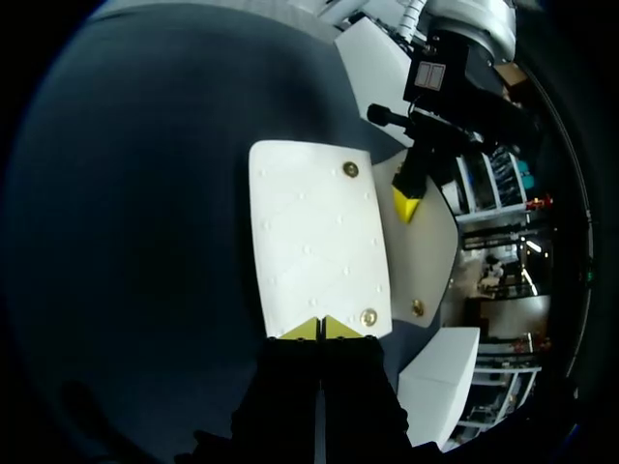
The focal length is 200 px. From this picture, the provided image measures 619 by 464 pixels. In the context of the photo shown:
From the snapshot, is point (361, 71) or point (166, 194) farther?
point (361, 71)

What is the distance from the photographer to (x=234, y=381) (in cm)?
16.6

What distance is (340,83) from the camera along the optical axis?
0.37m

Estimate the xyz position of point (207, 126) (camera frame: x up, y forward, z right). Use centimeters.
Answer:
(13.1, 18.2, -12.9)

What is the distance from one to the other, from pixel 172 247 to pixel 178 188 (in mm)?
57

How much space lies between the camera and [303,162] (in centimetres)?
18.6

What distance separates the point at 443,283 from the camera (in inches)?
6.55

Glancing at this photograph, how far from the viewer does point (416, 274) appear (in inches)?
7.81

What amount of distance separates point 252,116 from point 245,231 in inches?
6.05

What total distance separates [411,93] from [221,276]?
244 mm

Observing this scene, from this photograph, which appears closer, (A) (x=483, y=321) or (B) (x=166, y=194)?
(B) (x=166, y=194)

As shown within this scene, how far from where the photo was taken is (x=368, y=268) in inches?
7.78

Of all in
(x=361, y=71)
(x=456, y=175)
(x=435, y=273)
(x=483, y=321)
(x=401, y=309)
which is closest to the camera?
(x=435, y=273)

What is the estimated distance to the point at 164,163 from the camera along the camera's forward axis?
15.1 cm

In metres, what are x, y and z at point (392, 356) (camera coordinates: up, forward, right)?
(-0.235, 0.352, 0.146)

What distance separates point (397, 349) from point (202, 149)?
0.48m

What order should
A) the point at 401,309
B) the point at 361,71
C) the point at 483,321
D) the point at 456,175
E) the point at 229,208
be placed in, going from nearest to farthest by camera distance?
the point at 229,208 → the point at 401,309 → the point at 361,71 → the point at 456,175 → the point at 483,321

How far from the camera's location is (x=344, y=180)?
201mm

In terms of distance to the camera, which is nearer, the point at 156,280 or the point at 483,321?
the point at 156,280

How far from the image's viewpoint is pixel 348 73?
0.40 m

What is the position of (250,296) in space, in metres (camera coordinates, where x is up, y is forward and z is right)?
(-0.057, 0.198, -0.072)

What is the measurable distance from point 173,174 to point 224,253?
9.8 cm

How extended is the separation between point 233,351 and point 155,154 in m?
0.22
